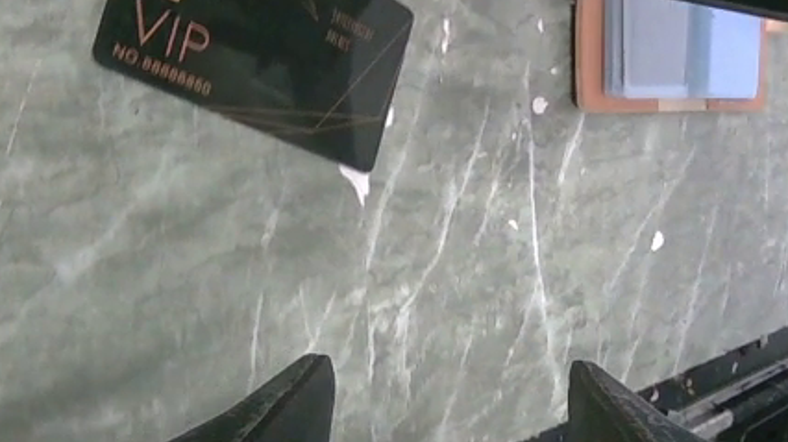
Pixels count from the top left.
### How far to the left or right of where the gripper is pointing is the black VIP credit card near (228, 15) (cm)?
6.2 cm to the left

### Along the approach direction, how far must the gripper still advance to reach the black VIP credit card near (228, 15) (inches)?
about 3.6 in

